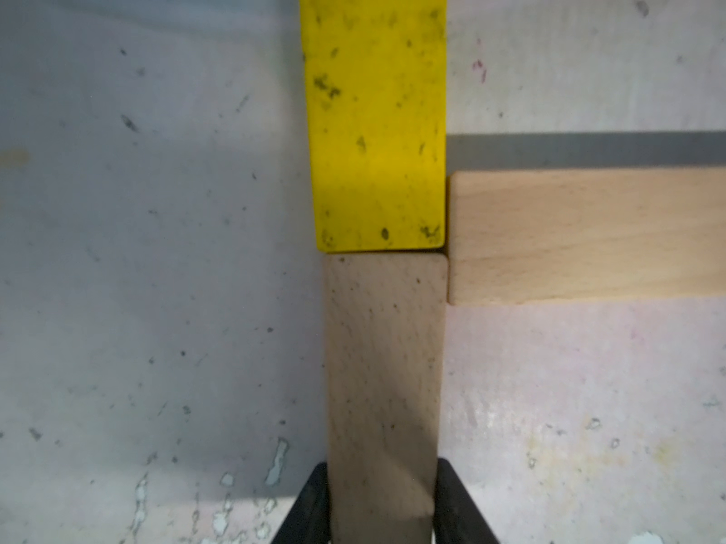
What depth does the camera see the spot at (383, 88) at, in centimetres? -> 6.7cm
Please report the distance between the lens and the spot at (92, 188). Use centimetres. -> 8.1cm
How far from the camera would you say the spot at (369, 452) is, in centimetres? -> 7.6cm
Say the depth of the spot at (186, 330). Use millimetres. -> 86mm
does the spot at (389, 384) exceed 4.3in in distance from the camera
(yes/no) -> no
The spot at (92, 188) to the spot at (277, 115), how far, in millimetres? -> 48mm
